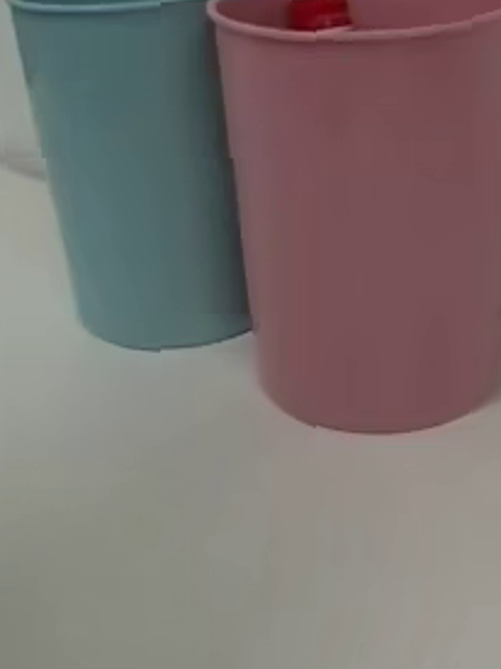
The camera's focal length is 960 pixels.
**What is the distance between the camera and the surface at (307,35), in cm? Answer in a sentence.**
Seen from the camera, the surface at (307,35) lies at a depth of 42 cm.

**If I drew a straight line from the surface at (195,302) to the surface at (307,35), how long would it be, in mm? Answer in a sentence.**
The actual distance between the surface at (195,302) and the surface at (307,35) is close to 229 mm.

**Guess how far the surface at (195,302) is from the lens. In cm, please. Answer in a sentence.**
In camera coordinates, the surface at (195,302) has a depth of 61 cm.

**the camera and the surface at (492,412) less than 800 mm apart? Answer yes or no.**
Yes

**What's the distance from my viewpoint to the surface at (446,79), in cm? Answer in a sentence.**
From the viewpoint of this photo, the surface at (446,79) is 43 cm away.

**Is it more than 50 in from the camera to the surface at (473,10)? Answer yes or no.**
No

